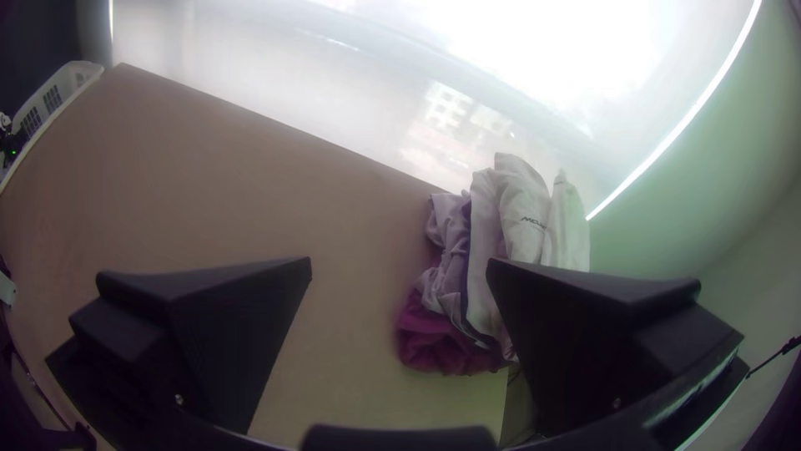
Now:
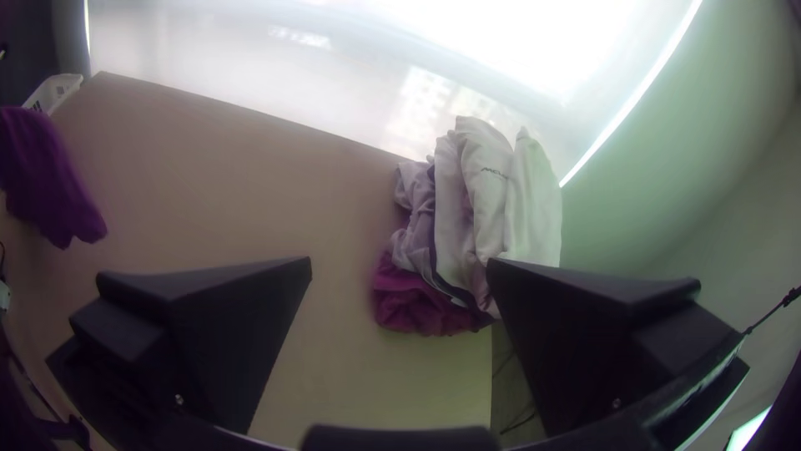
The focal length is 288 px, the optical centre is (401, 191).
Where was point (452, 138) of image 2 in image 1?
[491, 177]
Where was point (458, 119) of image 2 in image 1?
[497, 157]
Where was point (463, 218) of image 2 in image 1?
hidden
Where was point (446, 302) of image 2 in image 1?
[471, 345]
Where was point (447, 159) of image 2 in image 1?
[484, 199]
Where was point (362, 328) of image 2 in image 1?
[385, 366]
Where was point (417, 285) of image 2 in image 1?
[445, 329]
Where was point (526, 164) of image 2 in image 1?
[563, 213]
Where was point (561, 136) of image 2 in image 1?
[591, 173]
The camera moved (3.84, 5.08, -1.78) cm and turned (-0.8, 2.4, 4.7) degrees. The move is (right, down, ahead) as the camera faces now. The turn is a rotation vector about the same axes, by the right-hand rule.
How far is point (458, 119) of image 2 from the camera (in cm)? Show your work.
Same point in image 1: (497, 157)
Lens distortion: small
With the camera's turn undone = (497, 157) rotated by (0.8, -2.4, -4.7) degrees = (481, 146)
Disparity in y = 146 - 119 = 27 px
Pixels from centre = 146 - 191 = -45 px
Depth = (focal length × move down - pixels from centre × move ahead) / disparity = (288 × 5.08 - (-45) × (-1.78)) / 27 = (1463.04 - 80.1) / 27 = 1382.94 / 27 = 51.2 cm
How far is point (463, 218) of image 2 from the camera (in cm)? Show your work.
Same point in image 1: hidden, so can't triangulate
Estimated depth ≈ 41.7 cm
